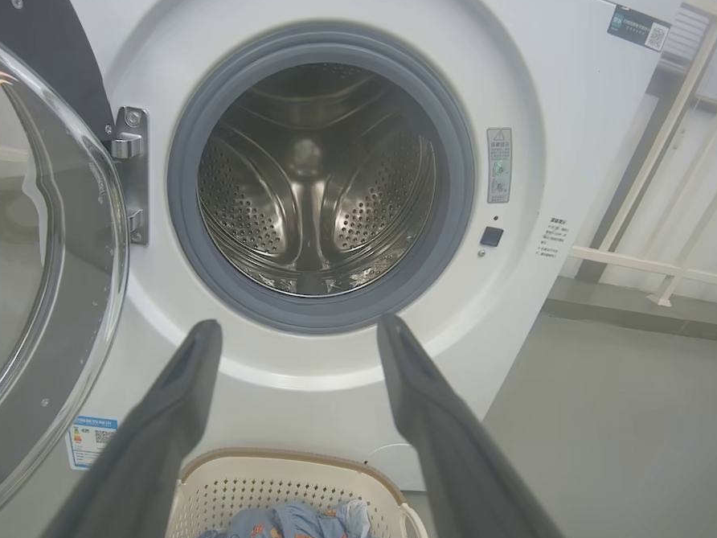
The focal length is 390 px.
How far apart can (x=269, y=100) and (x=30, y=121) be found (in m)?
0.519

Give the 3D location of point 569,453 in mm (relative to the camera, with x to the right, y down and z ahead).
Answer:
(456, 402, 880)

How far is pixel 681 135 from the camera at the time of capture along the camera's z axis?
4.880ft

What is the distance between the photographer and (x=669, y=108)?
1.448m

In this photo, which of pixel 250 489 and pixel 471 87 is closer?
pixel 471 87

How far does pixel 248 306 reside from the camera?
1.566ft

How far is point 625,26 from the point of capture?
403 millimetres

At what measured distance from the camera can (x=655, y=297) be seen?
1740mm

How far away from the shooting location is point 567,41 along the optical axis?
39.8 cm

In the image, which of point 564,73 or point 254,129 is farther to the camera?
point 254,129

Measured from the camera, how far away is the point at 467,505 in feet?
0.202

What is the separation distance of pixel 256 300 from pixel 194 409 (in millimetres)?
411

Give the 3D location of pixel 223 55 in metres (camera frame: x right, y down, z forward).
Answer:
(-0.126, -0.201, 0.361)

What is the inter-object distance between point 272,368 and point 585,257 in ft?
5.341

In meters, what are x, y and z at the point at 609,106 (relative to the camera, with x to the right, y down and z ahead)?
(0.258, -0.167, 0.435)

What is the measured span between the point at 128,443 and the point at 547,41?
467 mm

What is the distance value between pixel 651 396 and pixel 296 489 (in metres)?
1.122

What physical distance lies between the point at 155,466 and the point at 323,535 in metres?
0.530

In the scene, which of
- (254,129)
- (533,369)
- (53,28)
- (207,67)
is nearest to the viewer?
(53,28)

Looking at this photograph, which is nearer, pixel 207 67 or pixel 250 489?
pixel 207 67

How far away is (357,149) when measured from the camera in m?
0.772

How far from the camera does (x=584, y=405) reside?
3.479 ft

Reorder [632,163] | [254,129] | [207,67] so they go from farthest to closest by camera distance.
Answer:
[632,163]
[254,129]
[207,67]
